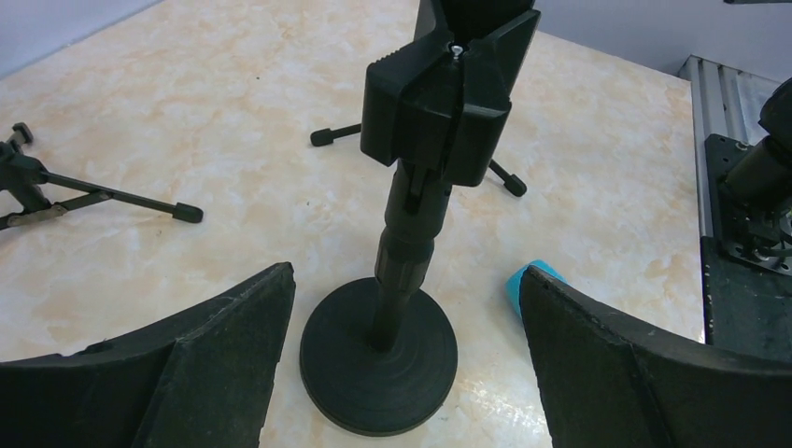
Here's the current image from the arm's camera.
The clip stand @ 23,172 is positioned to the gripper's left.
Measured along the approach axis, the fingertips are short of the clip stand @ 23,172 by 0.119 m.
